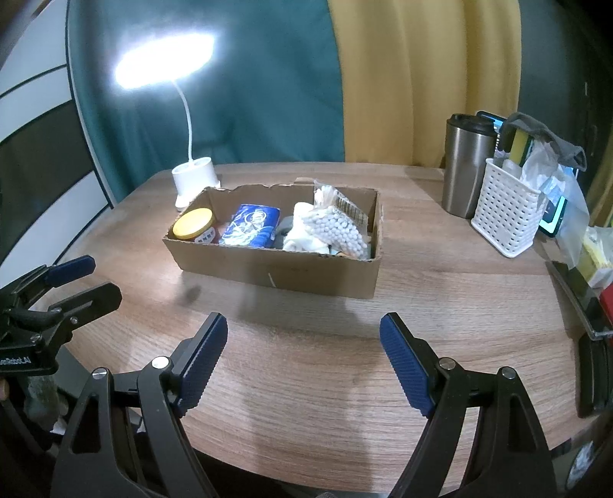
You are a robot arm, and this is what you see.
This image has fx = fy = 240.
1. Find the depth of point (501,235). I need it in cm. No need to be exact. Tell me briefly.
Depth: 25 centimetres.
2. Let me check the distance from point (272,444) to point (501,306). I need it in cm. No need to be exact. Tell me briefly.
28 centimetres or so.
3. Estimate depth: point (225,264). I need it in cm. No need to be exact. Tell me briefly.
Somewhere near 26 centimetres.
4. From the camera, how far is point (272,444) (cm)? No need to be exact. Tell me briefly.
14 centimetres from the camera.
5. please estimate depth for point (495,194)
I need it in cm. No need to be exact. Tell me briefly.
Around 24 centimetres.
